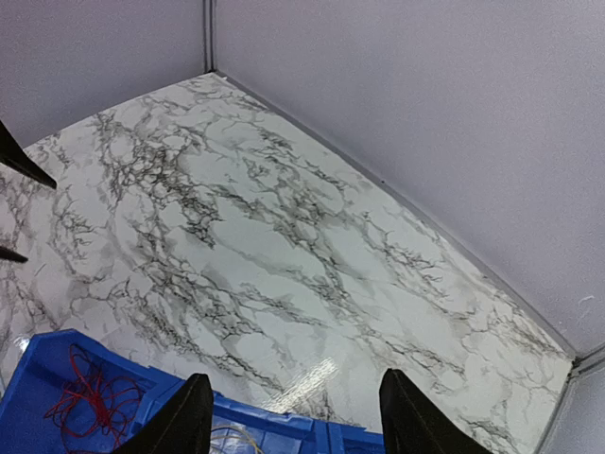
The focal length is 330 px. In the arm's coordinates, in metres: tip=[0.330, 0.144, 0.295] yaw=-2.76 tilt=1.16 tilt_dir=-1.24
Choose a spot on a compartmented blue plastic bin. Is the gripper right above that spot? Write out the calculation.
Compartmented blue plastic bin: at (34, 390)
Spot straight below the gripper: (267, 437)
Gap right in the image ~ -0.245 m
Gap up in the image ~ 0.001 m
Image right, in the arm's axes = (cos(yaw), sin(yaw)) = (cos(-2.76), sin(-2.76)) = (-0.928, -0.372)
Image up, in the arm's axes = (-sin(yaw), cos(yaw)) = (0.372, -0.928)
Move = gap right * image right + gap up * image up = -0.245 * (-0.928, -0.372) + 0.001 * (0.372, -0.928) = (0.228, 0.090) m
New position = tip + move = (0.330, 0.144) + (0.228, 0.090) = (0.558, 0.234) m
Length of the move = sqrt(0.228**2 + 0.090**2) = 0.245 m
Lined up (within 0.02 m)? 0.245 >= 0.02, so no
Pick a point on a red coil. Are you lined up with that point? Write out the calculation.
Red coil: at (91, 390)
Spot straight below the gripper: (267, 437)
Gap right in the image ~ -0.217 m
Gap up in the image ~ 0.028 m
Image right, in the arm's axes = (cos(yaw), sin(yaw)) = (cos(-2.76), sin(-2.76)) = (-0.928, -0.372)
Image up, in the arm's axes = (-sin(yaw), cos(yaw)) = (0.372, -0.928)
Move = gap right * image right + gap up * image up = -0.217 * (-0.928, -0.372) + 0.028 * (0.372, -0.928) = (0.212, 0.055) m
New position = tip + move = (0.330, 0.144) + (0.212, 0.055) = (0.542, 0.199) m
Length of the move = sqrt(0.212**2 + 0.055**2) = 0.219 m
Lined up (within 0.02 m)? 0.219 >= 0.02, so no
